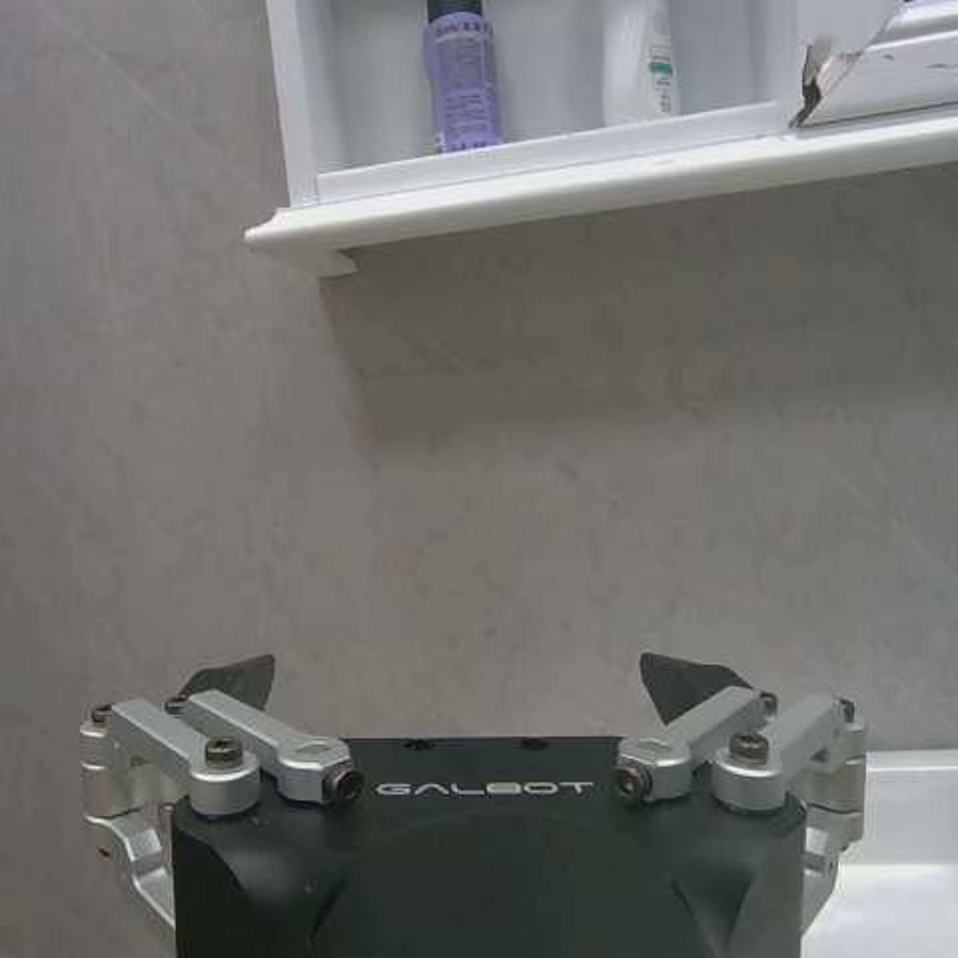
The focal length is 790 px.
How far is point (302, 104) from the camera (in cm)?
43.0
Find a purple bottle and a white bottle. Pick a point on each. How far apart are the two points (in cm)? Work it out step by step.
Purple bottle: at (458, 34), depth ~ 44.9 cm
White bottle: at (639, 70), depth ~ 42.6 cm
Gap in the image plane ~ 10.3 cm
Depth gap = 44.9 - 42.6 = 2.3 cm
Straight-line distance = sqrt(gap in the image plane**2 + depth gap**2) = sqrt(10.3**2 + 2.3**2) = 10.6 cm
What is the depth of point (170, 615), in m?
0.59
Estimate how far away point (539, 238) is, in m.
0.51
